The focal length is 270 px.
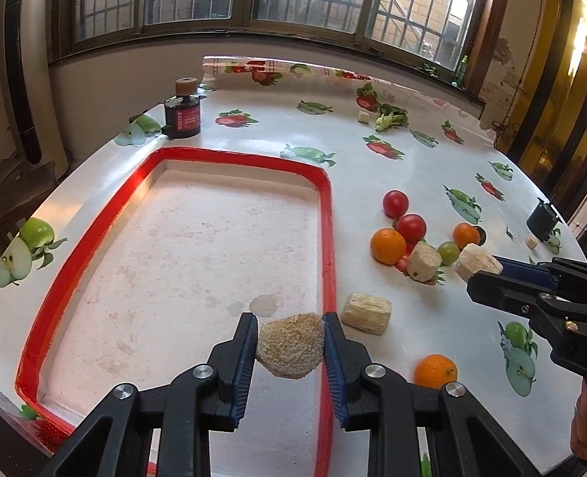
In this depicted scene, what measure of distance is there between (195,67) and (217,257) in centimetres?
142.1

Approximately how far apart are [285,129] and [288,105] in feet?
0.452

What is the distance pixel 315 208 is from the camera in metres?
0.291

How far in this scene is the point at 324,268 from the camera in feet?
0.701

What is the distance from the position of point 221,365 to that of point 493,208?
1.680ft

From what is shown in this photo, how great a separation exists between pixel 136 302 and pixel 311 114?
480 millimetres

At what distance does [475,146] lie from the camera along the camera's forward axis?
25.41 inches

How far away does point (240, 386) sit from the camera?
0.075 metres

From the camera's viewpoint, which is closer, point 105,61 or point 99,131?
point 105,61

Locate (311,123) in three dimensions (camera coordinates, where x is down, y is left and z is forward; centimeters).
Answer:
(-21.8, -3.4, 47.7)

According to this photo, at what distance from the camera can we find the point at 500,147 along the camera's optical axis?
4.008ft

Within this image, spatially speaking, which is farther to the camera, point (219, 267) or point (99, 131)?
point (99, 131)

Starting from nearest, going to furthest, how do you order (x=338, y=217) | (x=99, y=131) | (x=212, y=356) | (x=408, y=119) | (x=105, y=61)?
(x=212, y=356) < (x=338, y=217) < (x=408, y=119) < (x=105, y=61) < (x=99, y=131)

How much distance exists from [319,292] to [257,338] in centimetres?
11.5

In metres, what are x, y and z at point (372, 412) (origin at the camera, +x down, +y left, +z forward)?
(0.050, -0.024, 0.065)

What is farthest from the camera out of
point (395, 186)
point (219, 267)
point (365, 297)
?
point (395, 186)

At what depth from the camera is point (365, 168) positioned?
1.254 ft

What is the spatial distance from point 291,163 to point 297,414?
249mm

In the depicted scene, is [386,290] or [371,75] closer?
[386,290]

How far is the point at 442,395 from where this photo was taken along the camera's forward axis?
0.063 m

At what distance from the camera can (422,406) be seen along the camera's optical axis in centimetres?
6.3

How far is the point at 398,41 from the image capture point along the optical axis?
3.828 feet

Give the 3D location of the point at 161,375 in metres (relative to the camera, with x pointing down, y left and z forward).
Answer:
(0.089, 0.087, 0.146)
